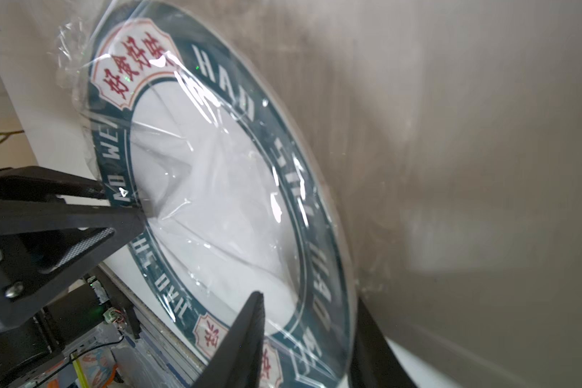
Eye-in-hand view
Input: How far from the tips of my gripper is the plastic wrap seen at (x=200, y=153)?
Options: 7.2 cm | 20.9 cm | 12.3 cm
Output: 7.2 cm
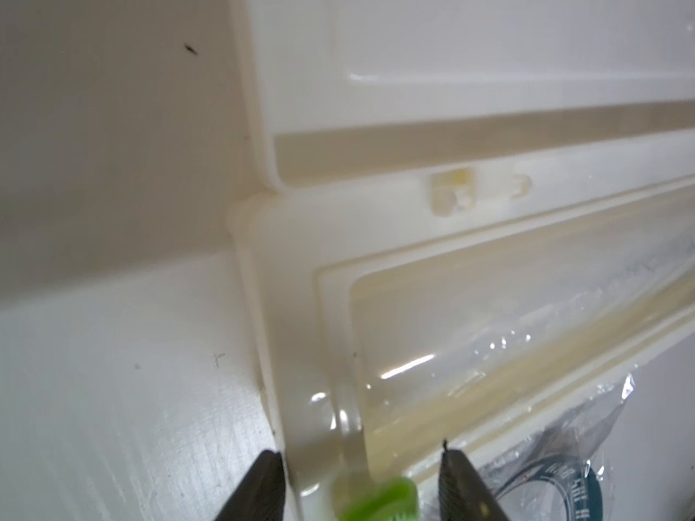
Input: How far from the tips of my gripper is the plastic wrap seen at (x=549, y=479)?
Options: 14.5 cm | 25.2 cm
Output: 25.2 cm
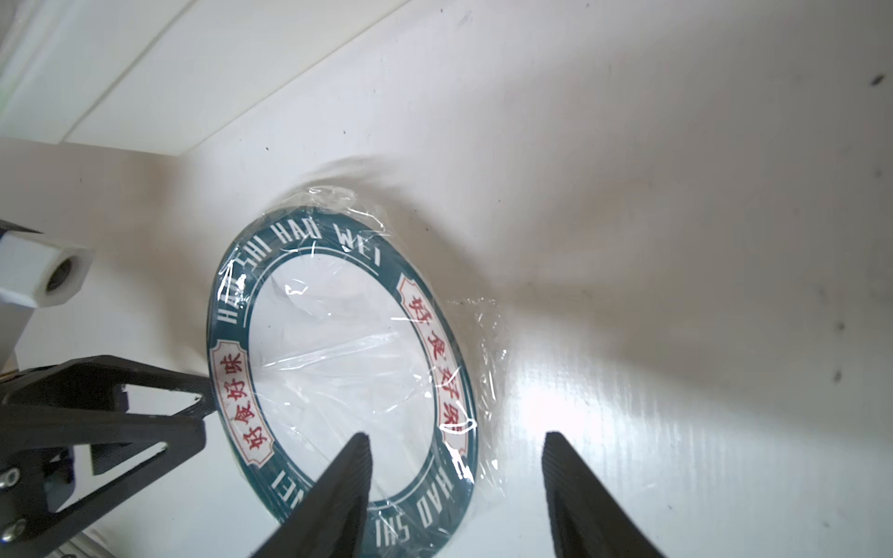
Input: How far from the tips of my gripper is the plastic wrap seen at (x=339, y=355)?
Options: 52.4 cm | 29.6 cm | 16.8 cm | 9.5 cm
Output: 9.5 cm
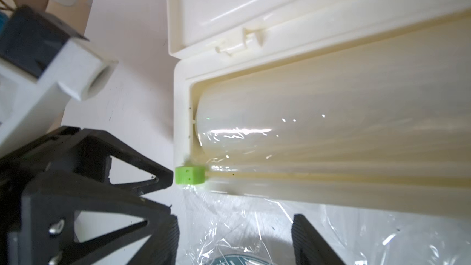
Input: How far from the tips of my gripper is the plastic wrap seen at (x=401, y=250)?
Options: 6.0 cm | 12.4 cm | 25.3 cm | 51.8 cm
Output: 12.4 cm
